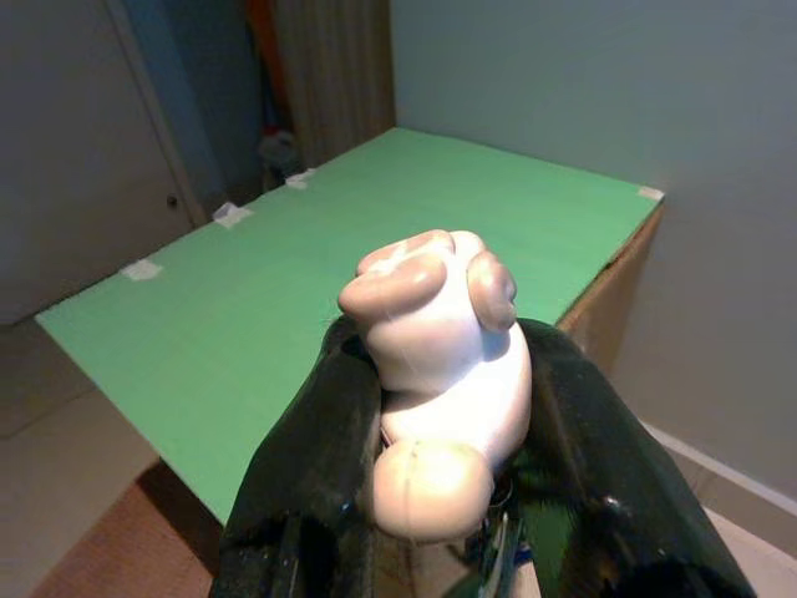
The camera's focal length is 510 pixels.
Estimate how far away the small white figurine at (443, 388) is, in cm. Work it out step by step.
Real size ≈ 4.3 cm
Opposite edges: (418, 234), (467, 534)
Apparent size = √((467 - 418)² + (534 - 234)²) = 304 px
Depth = focal length × real size / apparent size = 510 × 4.3 / 304 = 7.2 cm
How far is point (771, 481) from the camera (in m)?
0.755
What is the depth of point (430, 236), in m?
0.080
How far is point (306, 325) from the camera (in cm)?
51.0
